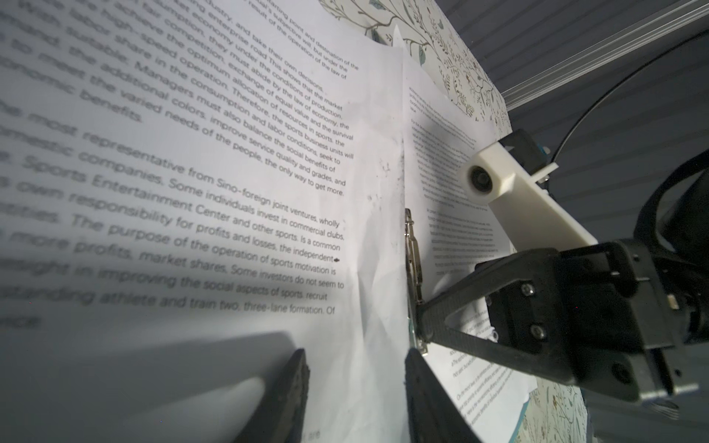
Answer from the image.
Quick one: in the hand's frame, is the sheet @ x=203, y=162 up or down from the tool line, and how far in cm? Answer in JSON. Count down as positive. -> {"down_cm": -6.6}
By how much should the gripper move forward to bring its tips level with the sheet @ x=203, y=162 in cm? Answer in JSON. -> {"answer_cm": 2.7}
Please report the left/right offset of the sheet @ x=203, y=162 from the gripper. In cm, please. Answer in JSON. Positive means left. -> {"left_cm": 5.3}
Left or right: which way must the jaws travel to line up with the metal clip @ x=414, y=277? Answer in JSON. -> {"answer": "right"}
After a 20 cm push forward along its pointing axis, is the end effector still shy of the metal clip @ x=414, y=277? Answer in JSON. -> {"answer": false}
